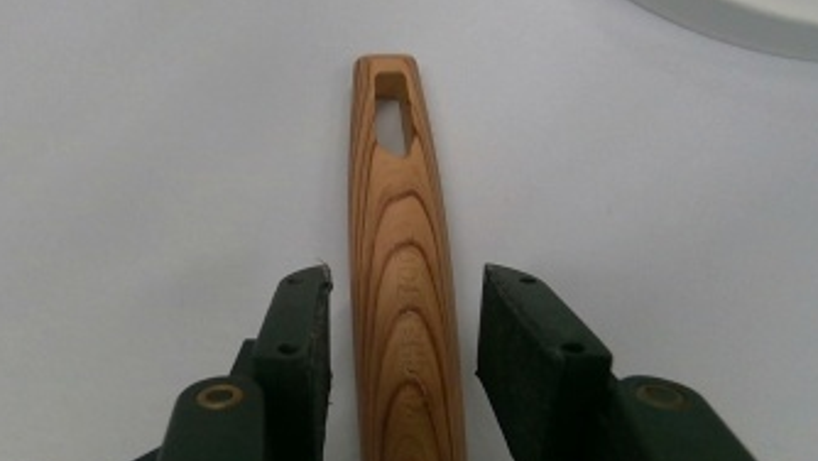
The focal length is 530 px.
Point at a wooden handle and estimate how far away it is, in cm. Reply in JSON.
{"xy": [402, 293], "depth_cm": 9.6}
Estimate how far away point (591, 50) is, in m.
0.132
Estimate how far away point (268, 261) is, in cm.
13.1
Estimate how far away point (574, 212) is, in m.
0.127
